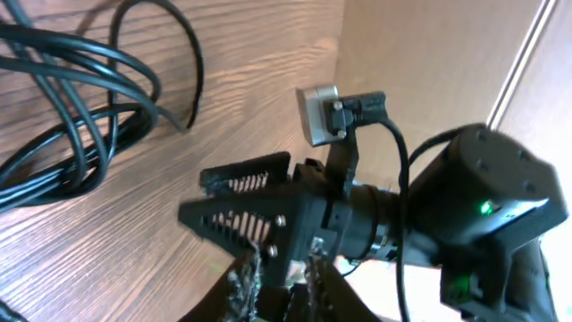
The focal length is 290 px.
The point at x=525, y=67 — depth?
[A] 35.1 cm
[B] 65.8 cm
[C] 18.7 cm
B
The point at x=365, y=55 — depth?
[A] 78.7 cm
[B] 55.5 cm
A
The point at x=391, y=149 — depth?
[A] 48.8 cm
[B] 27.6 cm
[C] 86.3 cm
C
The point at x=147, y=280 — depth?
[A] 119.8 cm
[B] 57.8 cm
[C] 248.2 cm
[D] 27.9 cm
D
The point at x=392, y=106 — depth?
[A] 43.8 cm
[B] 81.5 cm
B
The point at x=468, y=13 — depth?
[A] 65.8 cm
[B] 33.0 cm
A
